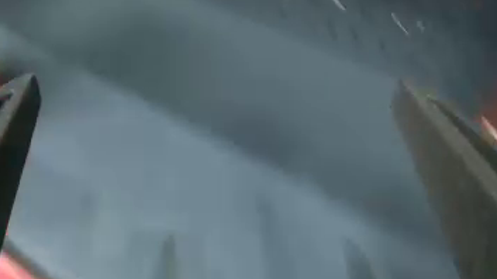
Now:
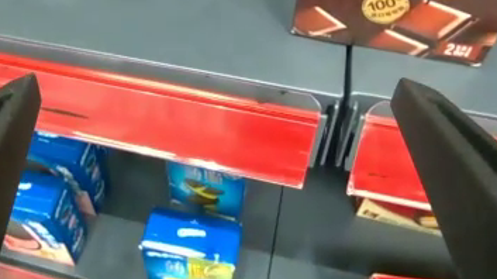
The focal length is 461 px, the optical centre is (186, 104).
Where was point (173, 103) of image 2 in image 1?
out of view
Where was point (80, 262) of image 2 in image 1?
out of view
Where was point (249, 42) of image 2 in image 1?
out of view
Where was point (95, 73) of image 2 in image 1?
out of view
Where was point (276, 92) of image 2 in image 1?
out of view
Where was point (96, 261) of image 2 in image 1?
out of view
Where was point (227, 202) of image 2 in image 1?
out of view
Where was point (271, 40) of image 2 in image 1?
out of view
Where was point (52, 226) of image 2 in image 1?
out of view
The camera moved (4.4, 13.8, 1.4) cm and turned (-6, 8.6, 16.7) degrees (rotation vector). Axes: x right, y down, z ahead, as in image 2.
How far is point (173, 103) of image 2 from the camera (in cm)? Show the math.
Same point in image 1: out of view, so can't triangulate
Depth by eye: about 22.6 cm
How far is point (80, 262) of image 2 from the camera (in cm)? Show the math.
Same point in image 1: out of view, so can't triangulate
Depth by eye: about 59.0 cm
